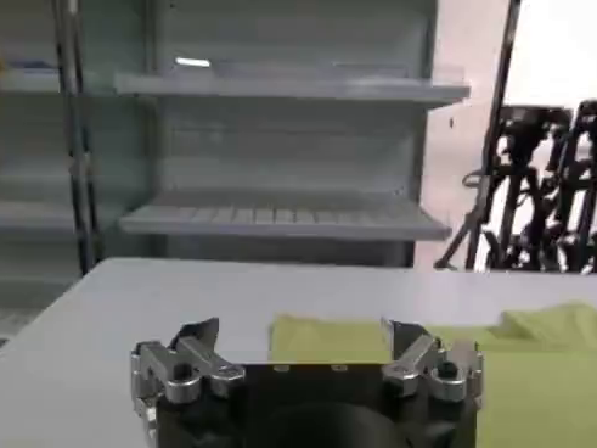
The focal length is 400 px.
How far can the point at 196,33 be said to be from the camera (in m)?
1.299

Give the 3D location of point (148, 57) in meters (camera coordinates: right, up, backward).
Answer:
(-0.486, 0.537, -1.277)

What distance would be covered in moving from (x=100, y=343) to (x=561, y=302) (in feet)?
1.961

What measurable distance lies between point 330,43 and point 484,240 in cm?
84.9

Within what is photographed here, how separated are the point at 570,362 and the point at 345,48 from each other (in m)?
1.168

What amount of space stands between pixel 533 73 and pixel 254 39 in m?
1.096

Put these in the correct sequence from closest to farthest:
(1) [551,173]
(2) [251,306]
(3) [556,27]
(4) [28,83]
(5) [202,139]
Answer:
(2) [251,306]
(4) [28,83]
(1) [551,173]
(5) [202,139]
(3) [556,27]

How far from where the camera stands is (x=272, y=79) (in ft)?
3.247

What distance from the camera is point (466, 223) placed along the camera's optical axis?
1.429m

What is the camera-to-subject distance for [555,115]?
1.086 metres

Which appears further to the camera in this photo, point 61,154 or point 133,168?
point 61,154

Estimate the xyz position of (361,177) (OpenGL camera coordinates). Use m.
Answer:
(0.219, 0.163, -1.423)

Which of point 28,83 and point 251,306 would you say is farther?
point 28,83

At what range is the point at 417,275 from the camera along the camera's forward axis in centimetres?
63.7

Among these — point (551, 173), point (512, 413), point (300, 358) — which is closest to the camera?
point (512, 413)

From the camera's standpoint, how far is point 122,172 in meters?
1.110

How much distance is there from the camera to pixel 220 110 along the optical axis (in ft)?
4.406

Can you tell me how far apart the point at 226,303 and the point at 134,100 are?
900mm

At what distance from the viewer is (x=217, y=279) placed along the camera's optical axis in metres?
0.589

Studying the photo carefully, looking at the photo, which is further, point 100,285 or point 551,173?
point 551,173

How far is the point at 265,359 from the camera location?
1.339 feet

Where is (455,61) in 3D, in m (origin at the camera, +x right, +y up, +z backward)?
(0.515, 0.535, -1.351)

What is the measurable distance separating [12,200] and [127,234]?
386 millimetres
